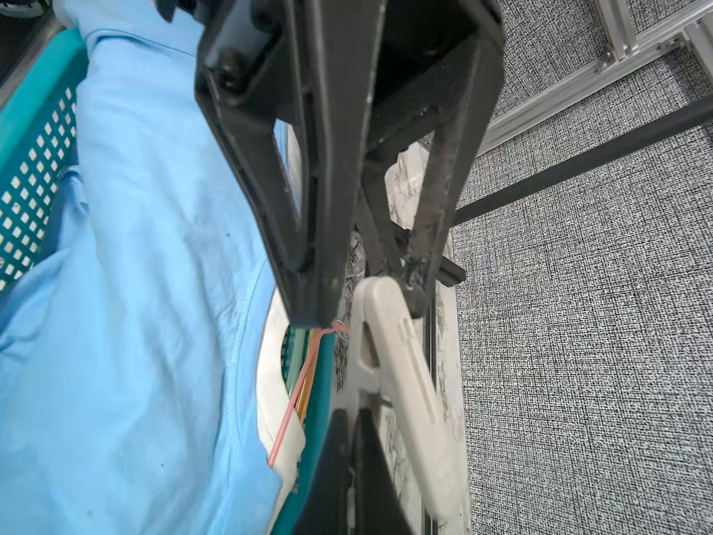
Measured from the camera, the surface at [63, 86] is 203 millimeters away.
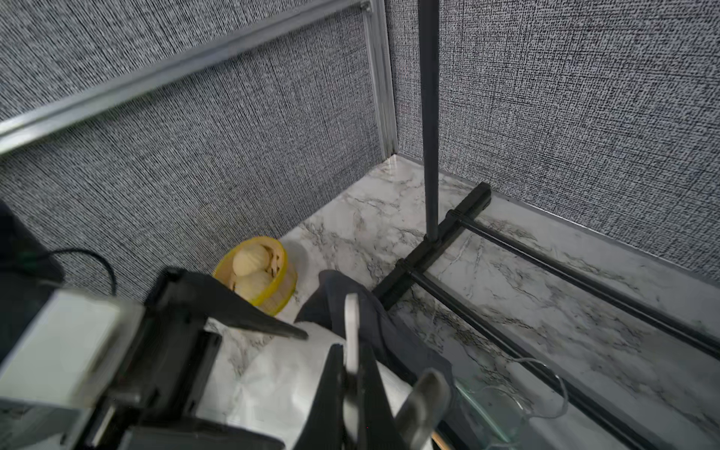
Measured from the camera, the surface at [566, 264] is 459 millimeters away.
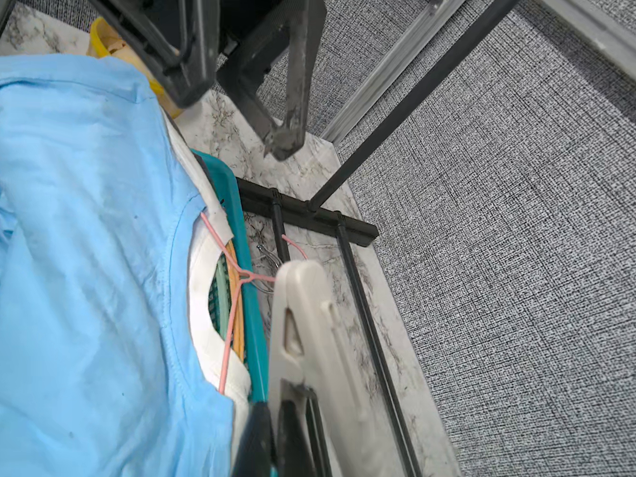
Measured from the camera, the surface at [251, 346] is 297 millimeters away.
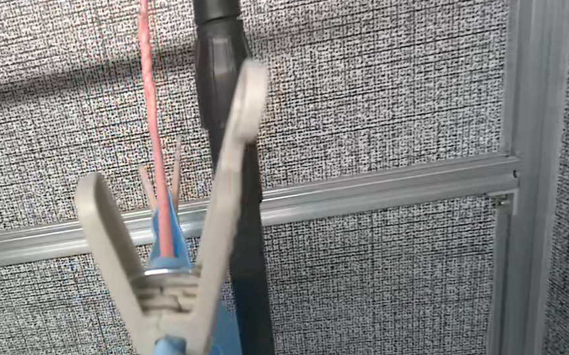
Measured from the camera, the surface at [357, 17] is 450 millimeters away.
